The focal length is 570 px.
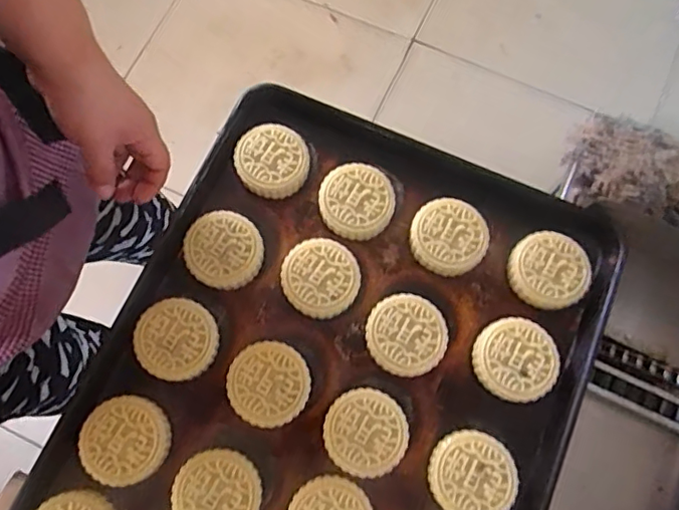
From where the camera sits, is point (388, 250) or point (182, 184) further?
point (182, 184)

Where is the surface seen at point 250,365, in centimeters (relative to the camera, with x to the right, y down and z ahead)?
(-7.7, 9.6, 49.4)

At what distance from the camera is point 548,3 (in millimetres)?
1610

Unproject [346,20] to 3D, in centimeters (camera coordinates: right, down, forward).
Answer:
(1.6, -57.9, 140.6)

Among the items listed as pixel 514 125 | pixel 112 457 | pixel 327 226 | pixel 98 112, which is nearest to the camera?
pixel 98 112

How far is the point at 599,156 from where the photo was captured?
586 mm

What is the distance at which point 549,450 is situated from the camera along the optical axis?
0.492 meters

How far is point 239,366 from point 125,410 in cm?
10.2

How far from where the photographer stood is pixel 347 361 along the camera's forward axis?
0.521 metres

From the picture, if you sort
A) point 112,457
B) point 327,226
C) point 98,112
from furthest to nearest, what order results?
point 327,226 > point 112,457 > point 98,112

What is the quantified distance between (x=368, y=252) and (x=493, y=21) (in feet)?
4.433

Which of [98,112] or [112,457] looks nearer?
[98,112]

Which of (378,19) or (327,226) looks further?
(378,19)

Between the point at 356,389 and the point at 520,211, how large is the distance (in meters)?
0.235

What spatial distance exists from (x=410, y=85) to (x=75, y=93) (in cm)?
102.5

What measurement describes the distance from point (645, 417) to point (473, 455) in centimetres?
17.8

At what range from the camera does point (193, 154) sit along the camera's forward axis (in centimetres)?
131.2

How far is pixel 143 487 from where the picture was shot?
48.7 centimetres

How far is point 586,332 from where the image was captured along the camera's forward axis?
0.522m

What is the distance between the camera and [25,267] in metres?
0.561

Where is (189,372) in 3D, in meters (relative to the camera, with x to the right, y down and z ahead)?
(-0.131, 0.103, 0.496)

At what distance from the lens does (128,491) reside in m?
0.485

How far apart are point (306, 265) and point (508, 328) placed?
7.45 inches
